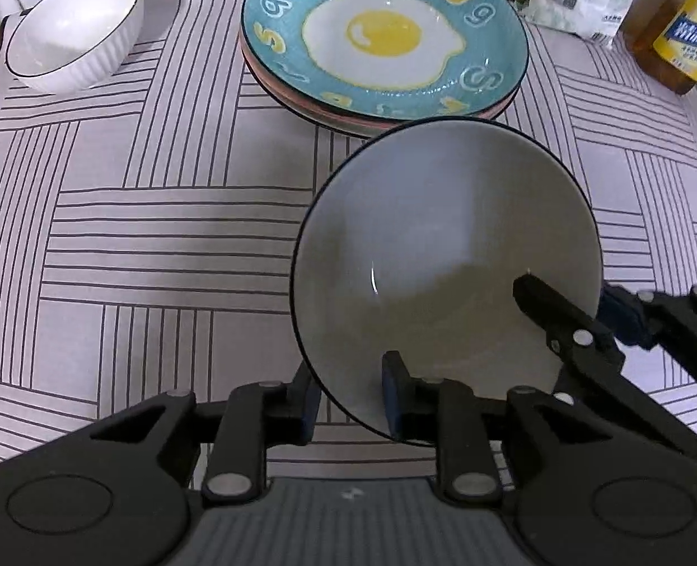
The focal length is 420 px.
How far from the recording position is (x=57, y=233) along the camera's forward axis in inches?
8.96

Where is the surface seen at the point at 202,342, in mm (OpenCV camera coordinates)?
(-80, 33, 221)

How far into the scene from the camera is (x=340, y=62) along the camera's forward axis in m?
0.250

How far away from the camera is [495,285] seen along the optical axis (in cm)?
17.2

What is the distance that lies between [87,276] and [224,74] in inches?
6.61

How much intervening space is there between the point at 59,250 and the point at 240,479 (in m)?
0.240

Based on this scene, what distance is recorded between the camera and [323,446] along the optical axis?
0.699ft

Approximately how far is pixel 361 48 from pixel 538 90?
149mm

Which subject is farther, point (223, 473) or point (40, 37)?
point (40, 37)

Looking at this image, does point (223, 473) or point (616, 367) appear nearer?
point (223, 473)

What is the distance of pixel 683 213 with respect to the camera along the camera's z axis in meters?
0.276

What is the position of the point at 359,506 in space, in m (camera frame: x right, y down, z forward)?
(0.002, 0.035, 0.058)

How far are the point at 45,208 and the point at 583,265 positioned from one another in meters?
0.314

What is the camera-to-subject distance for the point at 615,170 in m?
0.277

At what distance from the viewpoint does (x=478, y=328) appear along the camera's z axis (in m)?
0.168

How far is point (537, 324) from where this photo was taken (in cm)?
15.5

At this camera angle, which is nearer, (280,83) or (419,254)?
(419,254)

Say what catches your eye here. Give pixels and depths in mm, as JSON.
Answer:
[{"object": "white ribbed bowl", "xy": [75, 44], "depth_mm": 255}, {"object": "striped mat", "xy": [120, 229], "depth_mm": 232}, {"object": "blue egg-pattern plate", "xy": [383, 33], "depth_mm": 259}]
